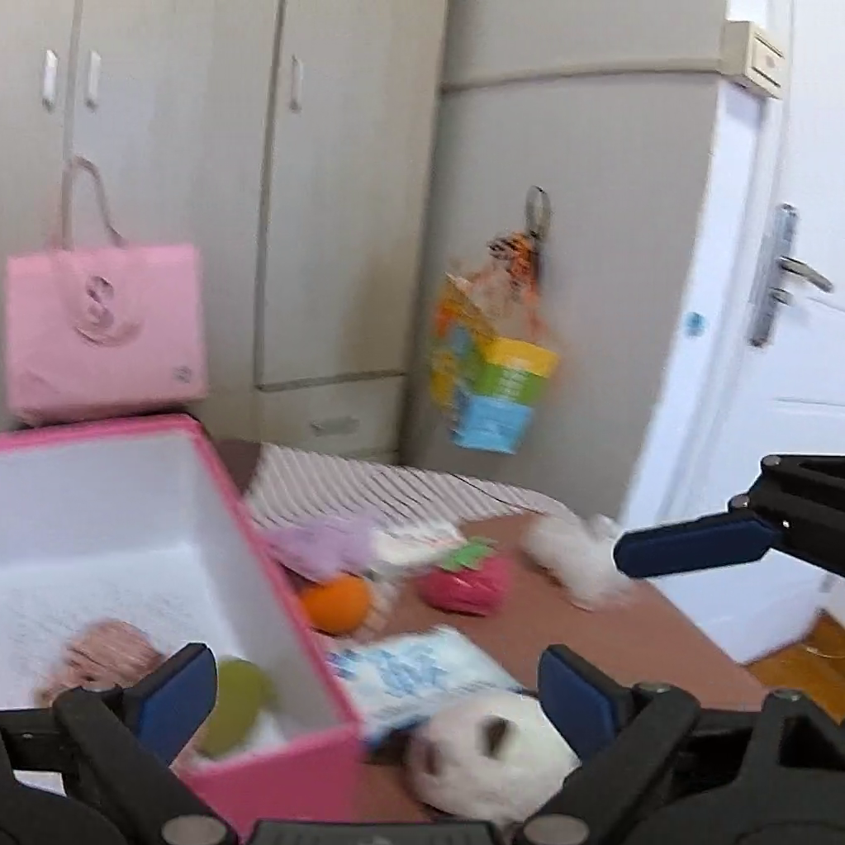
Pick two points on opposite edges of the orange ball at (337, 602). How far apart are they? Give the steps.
Real size ≈ 3.8 cm
Endpoints: (330, 580), (349, 634)
Size in pixels = √((349 - 330)² + (634 - 580)²) = 57 px
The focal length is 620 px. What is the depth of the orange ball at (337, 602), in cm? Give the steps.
Distance from the camera = focal length · real size / size in pixels = 620 · 3.8 / 57 = 41.3 cm
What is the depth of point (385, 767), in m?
0.325
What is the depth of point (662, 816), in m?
0.059
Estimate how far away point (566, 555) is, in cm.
47.5
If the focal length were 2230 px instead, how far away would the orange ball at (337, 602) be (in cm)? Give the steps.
Distance from the camera = focal length · real size / size in pixels = 2230 · 3.8 / 57 = 148.7 cm
